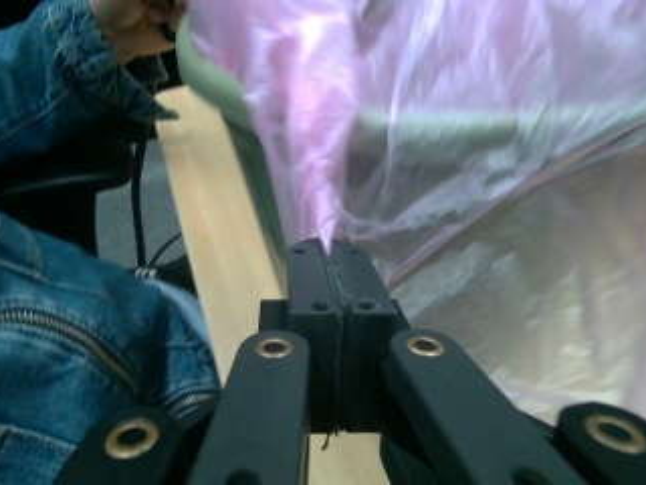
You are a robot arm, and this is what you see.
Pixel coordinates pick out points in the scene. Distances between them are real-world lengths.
Straight-line distance, the spot at (x=140, y=294) to the spot at (x=315, y=118): 247 millimetres.
Comparing the spot at (x=132, y=350) with the spot at (x=174, y=433), the nearer to the camera is the spot at (x=174, y=433).
The vector from the spot at (x=53, y=85) to the spot at (x=97, y=265) has a length of 179 millimetres.
The spot at (x=140, y=294) appears at a camera distance of 330 millimetres.
The spot at (x=53, y=85) sits 372 millimetres from the camera.
From the lens, the spot at (x=245, y=378) is about 62 millimetres away.
The distance from the camera to the spot at (x=97, y=265) is 325 millimetres.
